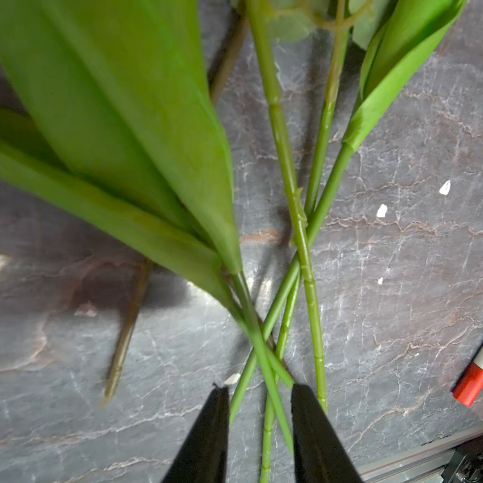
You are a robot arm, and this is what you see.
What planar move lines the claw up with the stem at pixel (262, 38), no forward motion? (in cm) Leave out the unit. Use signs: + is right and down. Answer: +0.1, -10.3
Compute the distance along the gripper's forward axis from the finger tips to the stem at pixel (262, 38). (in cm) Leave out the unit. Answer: 4.3
